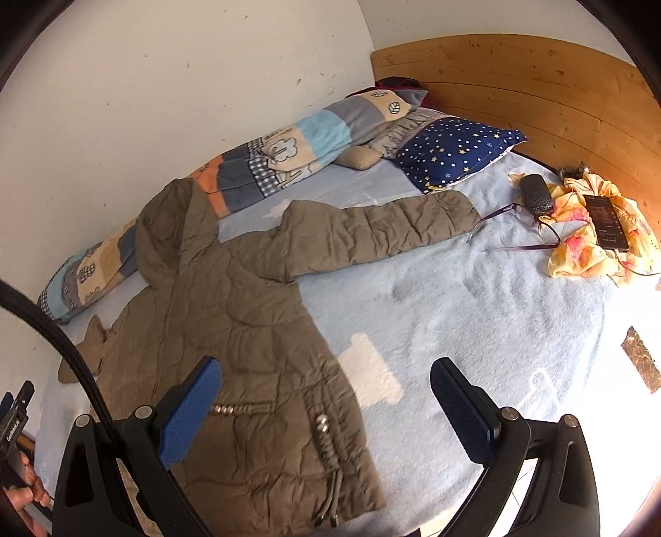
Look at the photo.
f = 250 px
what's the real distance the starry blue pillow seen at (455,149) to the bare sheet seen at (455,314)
As the crow flies, the starry blue pillow seen at (455,149) to the bare sheet seen at (455,314) is 43.0 centimetres.
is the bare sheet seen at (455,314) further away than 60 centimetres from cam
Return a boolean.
false
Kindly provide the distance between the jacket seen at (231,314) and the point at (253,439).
The vector from the jacket seen at (231,314) to the point at (253,439) has a length of 19.6 centimetres.
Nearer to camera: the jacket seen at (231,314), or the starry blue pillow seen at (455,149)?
In the comparison between the jacket seen at (231,314) and the starry blue pillow seen at (455,149), the closer to the camera is the jacket.
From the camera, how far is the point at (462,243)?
In camera coordinates, the point at (462,243) has a depth of 37.2 centimetres.
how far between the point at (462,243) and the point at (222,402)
Straight-line distance, the point at (462,243) to the point at (222,402): 42.1 centimetres.
